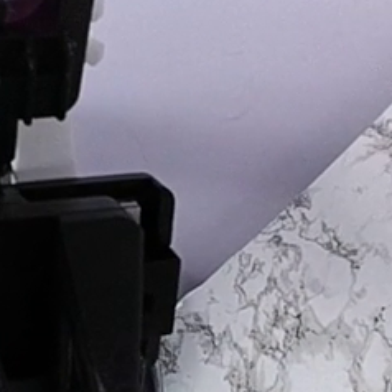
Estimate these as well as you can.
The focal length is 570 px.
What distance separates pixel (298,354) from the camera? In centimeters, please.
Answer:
45.1 cm.
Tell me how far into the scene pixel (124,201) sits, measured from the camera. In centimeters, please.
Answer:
I'd estimate 15.9 cm.
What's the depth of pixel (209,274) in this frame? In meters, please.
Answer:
That's 0.723 m.
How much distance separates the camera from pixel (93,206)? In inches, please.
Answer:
Looks like 5.4 in.
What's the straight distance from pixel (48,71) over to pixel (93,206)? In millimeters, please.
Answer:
Approximately 39 mm.
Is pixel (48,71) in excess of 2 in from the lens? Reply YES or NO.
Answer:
YES
